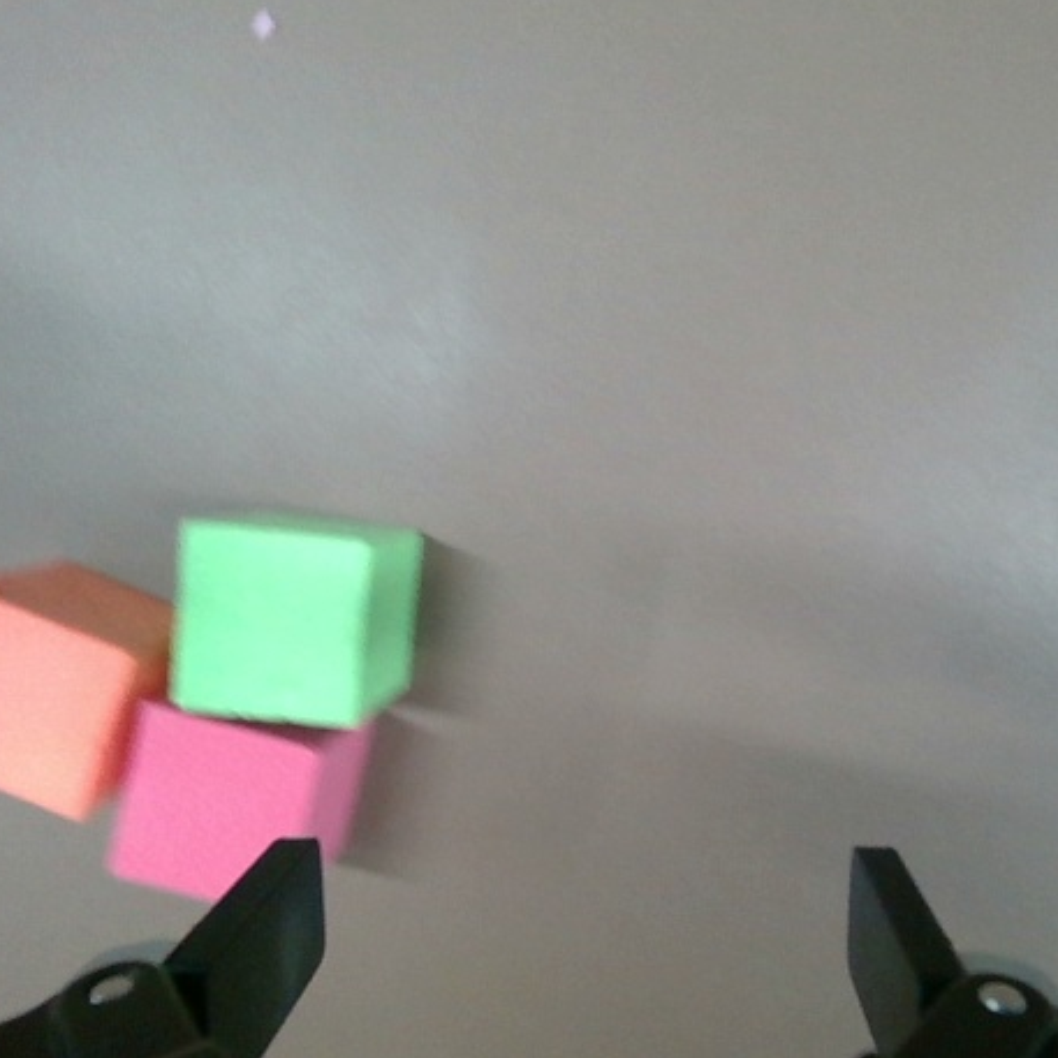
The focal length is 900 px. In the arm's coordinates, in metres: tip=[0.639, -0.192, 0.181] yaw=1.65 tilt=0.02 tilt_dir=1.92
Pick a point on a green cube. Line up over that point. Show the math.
Green cube: pixel (292, 619)
Where the gripper would land: (606, 675)
Offset right in the image ≈ -0.099 m
Offset up in the image ≈ 0.033 m
Image right, in the arm's axes = (cos(yaw), sin(yaw)) = (cos(1.65), sin(1.65)) = (-0.079, 0.997)
Image up, in the arm's axes = (-sin(yaw), cos(yaw)) = (-0.997, -0.079)
Move = offset right * image right + offset up * image up = -0.099 * (-0.079, 0.997) + 0.033 * (-0.997, -0.079) = (-0.025, -0.101) m
Target = tip + move = (0.639, -0.192) + (-0.025, -0.101) = (0.614, -0.293) m
Distance to move = sqrt((-0.025)^2 + (-0.101)^2) = 0.104 m
Already lined up (within 0.02 m)? 0.104 >= 0.02, so no
